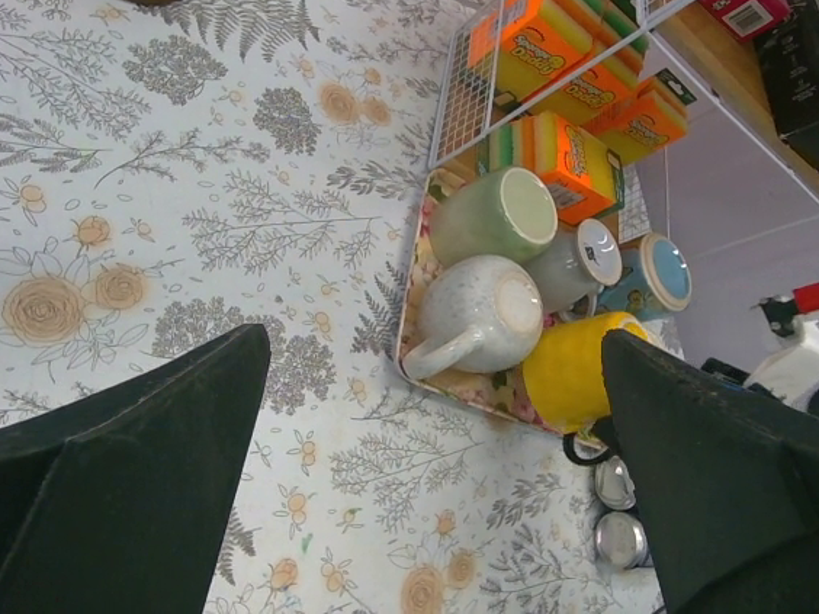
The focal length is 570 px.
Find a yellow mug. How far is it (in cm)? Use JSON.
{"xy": [561, 370], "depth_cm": 45.9}
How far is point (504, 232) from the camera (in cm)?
47.3
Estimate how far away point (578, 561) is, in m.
0.54
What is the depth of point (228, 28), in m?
0.46
